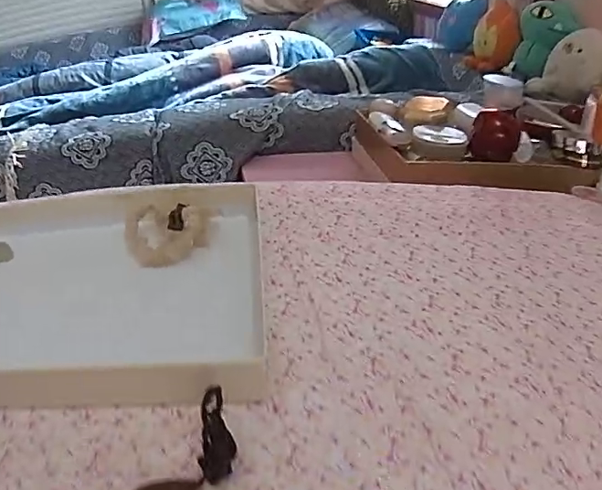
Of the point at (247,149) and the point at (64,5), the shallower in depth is the point at (247,149).
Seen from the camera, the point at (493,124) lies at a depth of 689 mm.
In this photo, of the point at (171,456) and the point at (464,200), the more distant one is the point at (464,200).
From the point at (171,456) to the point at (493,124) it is 585 mm.
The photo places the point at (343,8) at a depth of 2286 mm.
